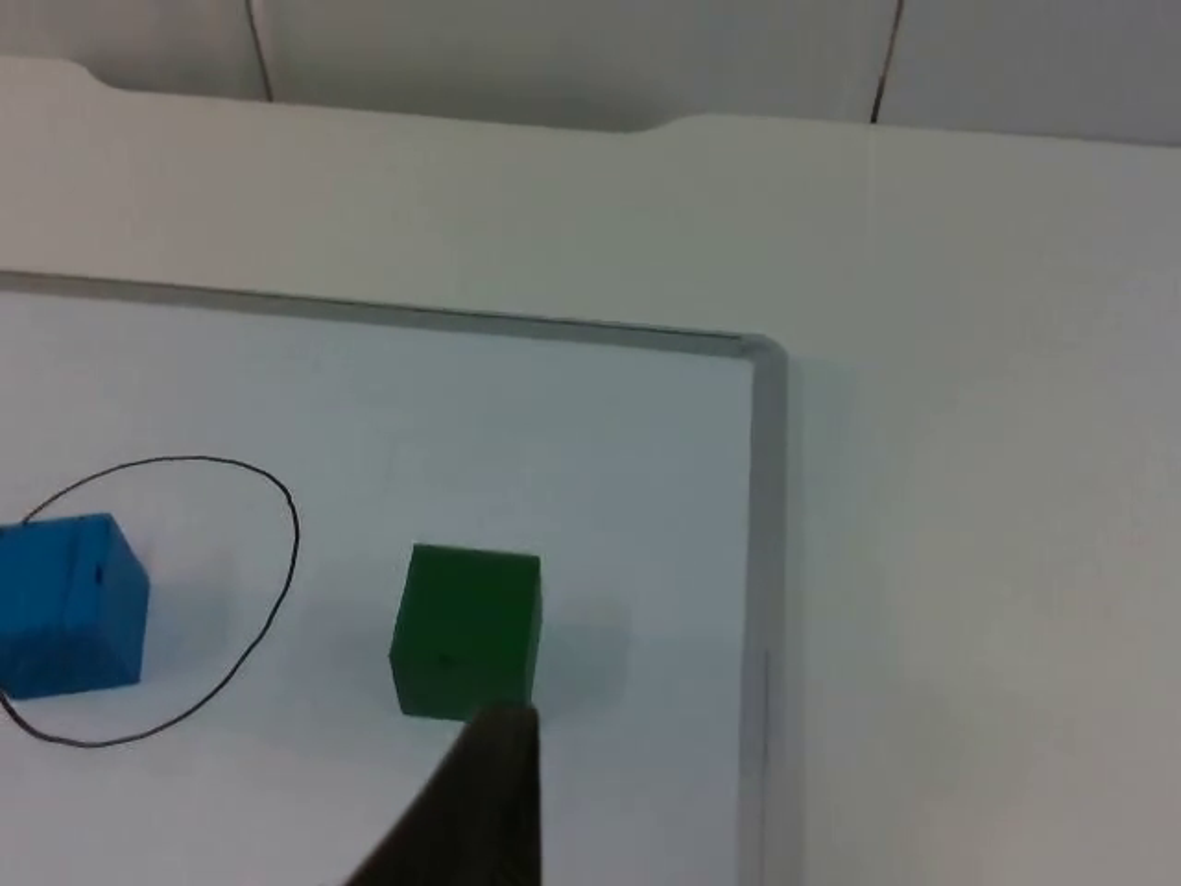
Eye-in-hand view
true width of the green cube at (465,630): 2.0 in
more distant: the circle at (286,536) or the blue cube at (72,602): the circle
